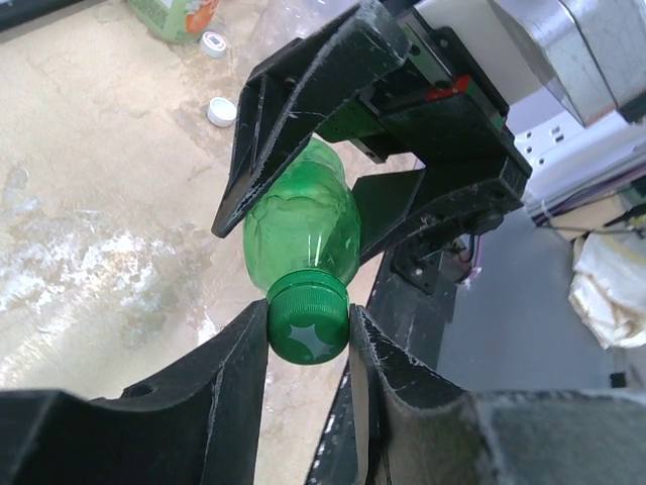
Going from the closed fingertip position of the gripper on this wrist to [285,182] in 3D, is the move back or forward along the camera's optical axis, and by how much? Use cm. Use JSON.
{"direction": "forward", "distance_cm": 3.1}

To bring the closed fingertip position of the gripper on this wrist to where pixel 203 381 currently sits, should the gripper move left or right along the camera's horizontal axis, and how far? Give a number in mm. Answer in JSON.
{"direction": "left", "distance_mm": 17}

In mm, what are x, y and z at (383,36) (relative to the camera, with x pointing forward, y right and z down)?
(124, 17, -66)

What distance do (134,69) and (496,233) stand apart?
23.09 inches

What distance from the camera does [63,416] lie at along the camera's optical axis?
0.122 ft

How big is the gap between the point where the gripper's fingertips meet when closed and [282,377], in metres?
0.24

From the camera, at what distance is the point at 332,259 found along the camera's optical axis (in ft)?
0.55

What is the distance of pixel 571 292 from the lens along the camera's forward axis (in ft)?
2.44

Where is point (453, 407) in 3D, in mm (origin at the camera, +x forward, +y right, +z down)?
(38, 12, 16)

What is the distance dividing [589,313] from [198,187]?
0.73m

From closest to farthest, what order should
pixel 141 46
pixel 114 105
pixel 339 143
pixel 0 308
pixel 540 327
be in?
pixel 0 308 → pixel 114 105 → pixel 141 46 → pixel 339 143 → pixel 540 327

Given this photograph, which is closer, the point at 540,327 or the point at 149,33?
the point at 149,33

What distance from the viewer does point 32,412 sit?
0.03 meters

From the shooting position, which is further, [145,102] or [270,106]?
[145,102]

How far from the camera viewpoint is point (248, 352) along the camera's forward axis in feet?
0.35

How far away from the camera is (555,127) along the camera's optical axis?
1.331ft

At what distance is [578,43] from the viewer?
0.10m

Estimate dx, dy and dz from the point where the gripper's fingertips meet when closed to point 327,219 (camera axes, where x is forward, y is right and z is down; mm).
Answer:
(25, 7, -36)

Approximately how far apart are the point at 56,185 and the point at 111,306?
0.11 metres

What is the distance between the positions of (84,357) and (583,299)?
2.621 ft

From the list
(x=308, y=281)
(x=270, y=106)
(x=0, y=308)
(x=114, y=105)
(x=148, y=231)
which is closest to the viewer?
(x=308, y=281)

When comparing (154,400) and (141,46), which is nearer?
(154,400)

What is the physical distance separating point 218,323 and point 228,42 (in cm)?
36.9

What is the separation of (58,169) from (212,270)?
5.96 inches

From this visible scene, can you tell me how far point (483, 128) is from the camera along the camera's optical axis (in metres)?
0.16

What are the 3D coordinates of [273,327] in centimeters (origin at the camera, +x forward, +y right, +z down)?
(13.6, -1.9, 2.8)

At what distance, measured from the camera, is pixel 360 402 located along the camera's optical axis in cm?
9.5
